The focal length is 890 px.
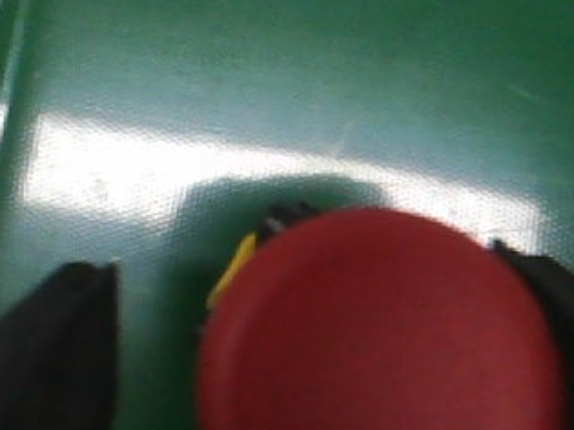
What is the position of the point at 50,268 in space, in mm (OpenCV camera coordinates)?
(-44, 10, 169)

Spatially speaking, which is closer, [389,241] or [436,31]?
[389,241]

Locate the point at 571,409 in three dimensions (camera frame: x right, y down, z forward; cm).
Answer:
(3.2, 2.2, 10.4)

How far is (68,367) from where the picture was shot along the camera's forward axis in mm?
104

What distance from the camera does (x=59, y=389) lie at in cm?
10.2

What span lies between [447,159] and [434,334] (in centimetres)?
7.5

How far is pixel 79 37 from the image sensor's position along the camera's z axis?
6.66 inches

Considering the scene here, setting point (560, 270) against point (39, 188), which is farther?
point (39, 188)

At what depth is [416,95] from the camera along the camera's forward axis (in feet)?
0.55

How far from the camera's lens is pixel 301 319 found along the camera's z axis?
98 millimetres

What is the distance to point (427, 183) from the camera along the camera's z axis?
167 mm

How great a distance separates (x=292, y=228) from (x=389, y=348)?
0.69 inches

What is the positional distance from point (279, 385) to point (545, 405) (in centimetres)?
2.9

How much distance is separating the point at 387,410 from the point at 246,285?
20 mm

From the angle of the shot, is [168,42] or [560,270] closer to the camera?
[560,270]

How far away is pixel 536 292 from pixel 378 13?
0.07m

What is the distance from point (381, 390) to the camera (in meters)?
0.10

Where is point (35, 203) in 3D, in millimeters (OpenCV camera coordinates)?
(-47, -2, 169)

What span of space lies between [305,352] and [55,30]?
0.326 ft

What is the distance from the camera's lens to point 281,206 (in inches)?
6.43

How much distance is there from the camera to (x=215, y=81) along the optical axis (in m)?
0.17
